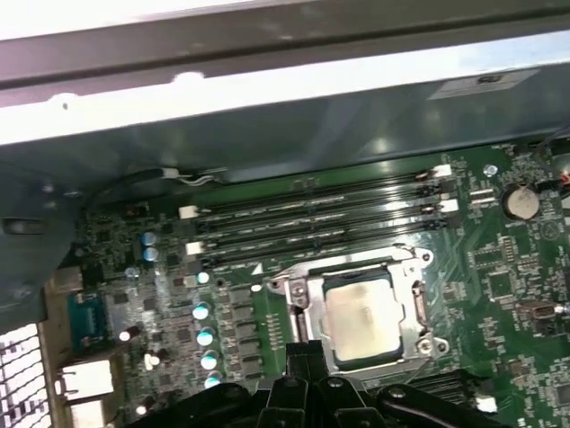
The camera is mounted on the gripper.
How far back from the lens is the green motherboard near column 501, row 269? Use centimeters. Use a full sentence.
Answer:
The z-distance from the camera to the green motherboard near column 501, row 269 is 22.2 cm.
Which of these two is further from the camera: the spot at column 302, row 315, the spot at column 216, row 72? Use a full sentence.
Answer:
Out of the spot at column 302, row 315 and the spot at column 216, row 72, the one further from the camera is the spot at column 302, row 315.
Work out how far the spot at column 302, row 315 is from the green motherboard near column 501, row 269. Use centimeters. Use a full sentence.
Answer:
The distance from the spot at column 302, row 315 to the green motherboard near column 501, row 269 is 12.9 cm.
Depth comparison between the spot at column 498, row 354 and the spot at column 244, row 22: which is farther? Use a full sentence.
Answer:
Between the spot at column 244, row 22 and the spot at column 498, row 354, the one that lies farther from the camera is the spot at column 498, row 354.
Estimate how far from the lens the spot at column 124, row 112 is. Use centimeters. Use a full sentence.
Answer:
The depth at the spot at column 124, row 112 is 6.6 cm.
Measure the spot at column 244, row 22 to the spot at column 124, row 112, straight line. Use centimeters. Use a full sentence.
Answer:
The Euclidean distance from the spot at column 244, row 22 to the spot at column 124, row 112 measures 2.8 cm.
Let me check the distance from the spot at column 513, row 321 to the spot at column 498, row 354. Use centimeters. Use a full sentence.
Answer:
From the spot at column 513, row 321 to the spot at column 498, row 354 it is 2.3 cm.
